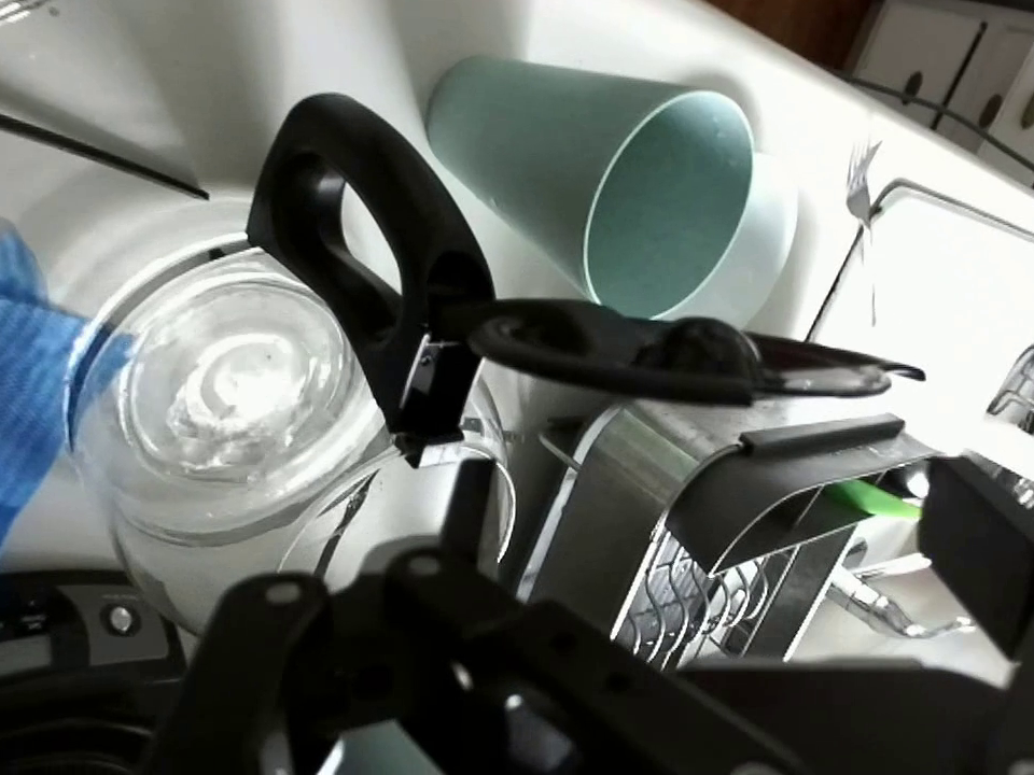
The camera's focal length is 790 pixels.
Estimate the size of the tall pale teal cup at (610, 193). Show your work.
Real span: about 12.9 cm
Edge pixels: (449, 169), (742, 213)
Span in the image = sqrt((742 - 449)^2 + (213 - 169)^2) = 296 px
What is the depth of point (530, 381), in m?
0.475
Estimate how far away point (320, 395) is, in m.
0.385
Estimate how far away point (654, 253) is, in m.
0.335
